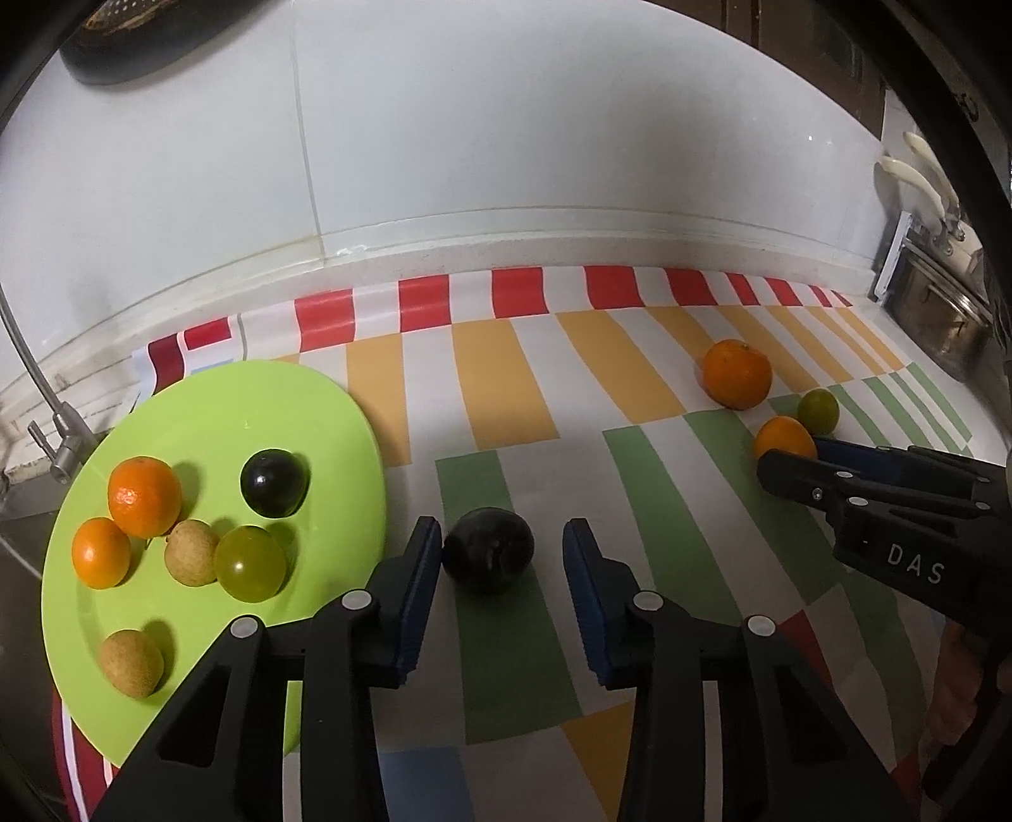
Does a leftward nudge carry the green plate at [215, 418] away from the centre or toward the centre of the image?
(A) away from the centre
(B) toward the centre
(A)
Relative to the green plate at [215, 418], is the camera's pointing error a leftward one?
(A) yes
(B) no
(B)
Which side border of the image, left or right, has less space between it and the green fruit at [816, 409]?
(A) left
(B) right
(B)
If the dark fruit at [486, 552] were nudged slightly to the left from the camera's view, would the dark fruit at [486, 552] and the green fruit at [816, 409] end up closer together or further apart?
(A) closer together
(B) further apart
(B)
